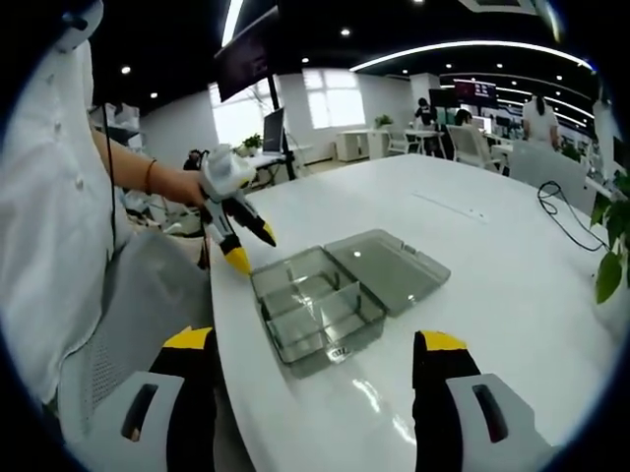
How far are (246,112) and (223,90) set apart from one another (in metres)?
3.868

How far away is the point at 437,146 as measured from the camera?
3.282 m

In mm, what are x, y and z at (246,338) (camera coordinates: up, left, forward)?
(-129, 90, 240)

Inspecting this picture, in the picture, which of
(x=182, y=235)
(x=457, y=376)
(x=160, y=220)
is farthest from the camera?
(x=160, y=220)

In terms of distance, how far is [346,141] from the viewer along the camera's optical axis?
14.572 ft

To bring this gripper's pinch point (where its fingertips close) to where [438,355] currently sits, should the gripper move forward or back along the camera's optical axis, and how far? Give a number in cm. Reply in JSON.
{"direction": "back", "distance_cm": 5.2}

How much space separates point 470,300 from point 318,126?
5.301 metres

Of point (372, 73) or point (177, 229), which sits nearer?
point (177, 229)

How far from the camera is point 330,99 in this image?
4443 millimetres

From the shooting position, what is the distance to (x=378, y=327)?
197 millimetres

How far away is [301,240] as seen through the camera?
43.4cm

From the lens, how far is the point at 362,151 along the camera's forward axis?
4.665 m

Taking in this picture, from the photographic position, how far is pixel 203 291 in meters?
0.330

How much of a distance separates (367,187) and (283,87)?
4911 mm

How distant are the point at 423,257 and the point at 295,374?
0.758 ft

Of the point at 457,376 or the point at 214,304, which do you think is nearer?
the point at 457,376

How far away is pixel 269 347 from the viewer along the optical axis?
225mm

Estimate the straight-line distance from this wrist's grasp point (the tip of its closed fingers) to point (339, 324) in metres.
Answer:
0.124

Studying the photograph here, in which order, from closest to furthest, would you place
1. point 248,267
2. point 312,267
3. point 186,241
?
point 248,267 < point 312,267 < point 186,241

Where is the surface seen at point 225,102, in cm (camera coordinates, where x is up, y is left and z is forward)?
(317.8, 207.5, 371.2)

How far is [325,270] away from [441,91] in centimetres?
396.2

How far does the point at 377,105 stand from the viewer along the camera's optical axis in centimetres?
482.2

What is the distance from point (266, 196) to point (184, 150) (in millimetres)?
4549

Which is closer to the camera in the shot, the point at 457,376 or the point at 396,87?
the point at 457,376

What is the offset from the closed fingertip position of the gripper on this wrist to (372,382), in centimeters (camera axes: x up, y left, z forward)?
(-8.1, -5.3, 4.3)

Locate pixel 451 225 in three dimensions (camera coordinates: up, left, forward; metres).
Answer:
(0.032, -0.295, 0.384)

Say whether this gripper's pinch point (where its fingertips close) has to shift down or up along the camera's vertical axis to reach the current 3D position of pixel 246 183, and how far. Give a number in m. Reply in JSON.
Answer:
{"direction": "up", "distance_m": 0.150}
